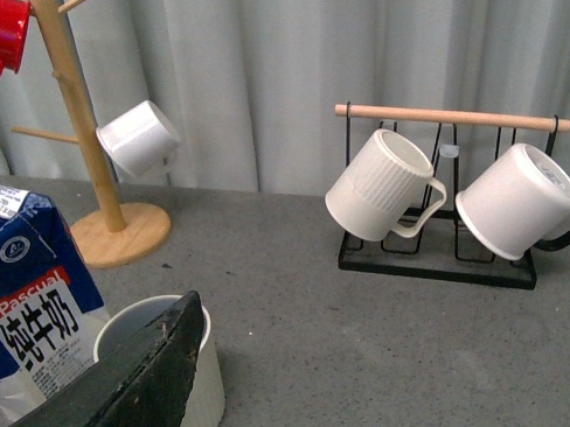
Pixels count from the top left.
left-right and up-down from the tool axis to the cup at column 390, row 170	34 millimetres right and 134 millimetres down
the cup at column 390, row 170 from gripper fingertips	360 millimetres
